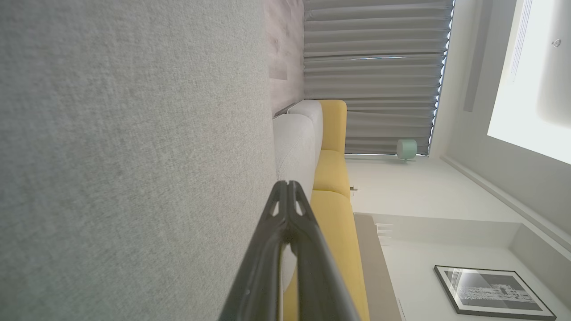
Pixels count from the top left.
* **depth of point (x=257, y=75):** 0.3 m
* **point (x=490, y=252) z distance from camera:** 1.7 m
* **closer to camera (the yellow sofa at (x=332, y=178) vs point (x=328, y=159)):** the yellow sofa at (x=332, y=178)
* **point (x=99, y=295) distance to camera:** 0.1 m
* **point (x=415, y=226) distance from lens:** 1.9 m
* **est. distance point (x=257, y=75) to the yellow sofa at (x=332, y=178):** 1.7 m
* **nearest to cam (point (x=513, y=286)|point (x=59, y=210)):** point (x=59, y=210)
